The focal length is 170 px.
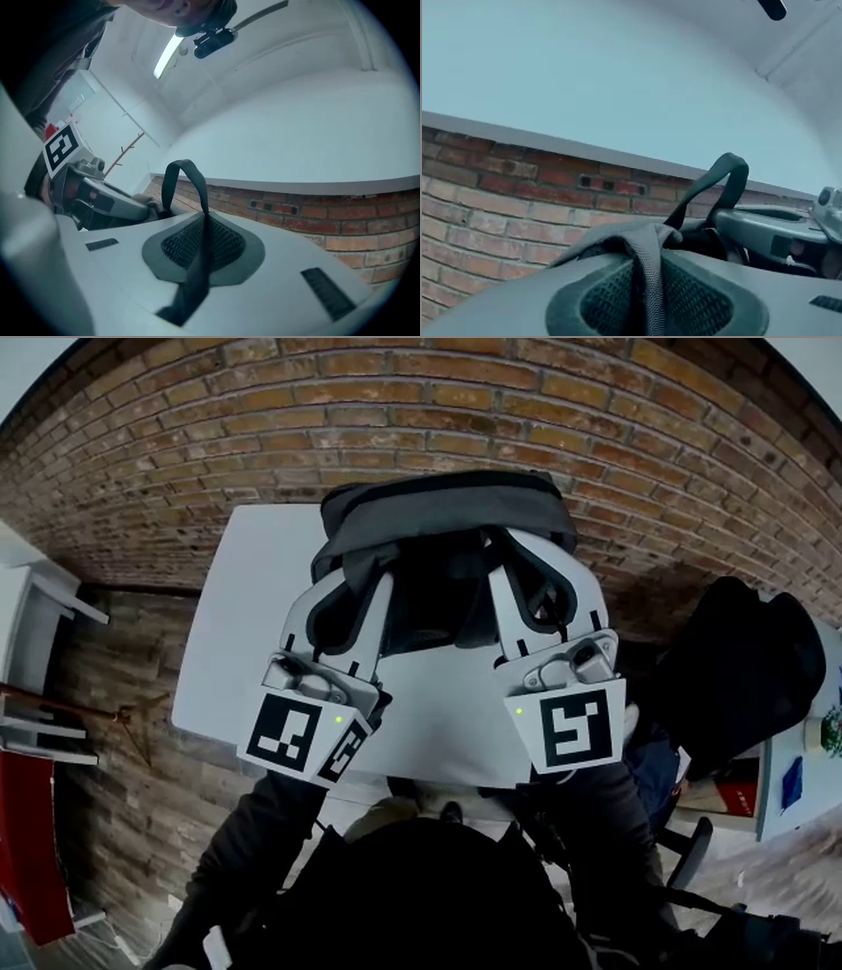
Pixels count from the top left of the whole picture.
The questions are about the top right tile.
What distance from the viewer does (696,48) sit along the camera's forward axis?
0.97 m

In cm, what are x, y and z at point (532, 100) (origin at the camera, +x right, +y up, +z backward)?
(-28.5, 18.8, -44.6)

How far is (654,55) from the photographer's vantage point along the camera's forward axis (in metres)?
0.74

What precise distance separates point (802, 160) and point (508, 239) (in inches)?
67.29

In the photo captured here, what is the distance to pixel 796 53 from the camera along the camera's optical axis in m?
1.14

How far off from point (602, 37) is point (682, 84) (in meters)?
0.42

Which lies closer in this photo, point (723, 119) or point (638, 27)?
point (723, 119)

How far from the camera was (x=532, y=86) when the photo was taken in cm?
46.5

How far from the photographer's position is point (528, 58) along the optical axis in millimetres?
501

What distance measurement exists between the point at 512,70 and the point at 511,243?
51.4cm

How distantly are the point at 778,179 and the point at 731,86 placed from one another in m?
0.62

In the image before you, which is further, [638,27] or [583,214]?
[638,27]

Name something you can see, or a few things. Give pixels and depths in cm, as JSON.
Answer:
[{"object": "strap", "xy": [650, 270], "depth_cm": 9.2}]

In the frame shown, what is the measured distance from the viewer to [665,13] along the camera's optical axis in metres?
1.12

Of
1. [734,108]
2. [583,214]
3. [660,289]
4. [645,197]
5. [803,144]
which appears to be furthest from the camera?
[803,144]

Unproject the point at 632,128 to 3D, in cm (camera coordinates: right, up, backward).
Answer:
(-0.1, 12.1, -52.1)

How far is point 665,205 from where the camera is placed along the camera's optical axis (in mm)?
605

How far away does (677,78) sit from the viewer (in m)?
0.72
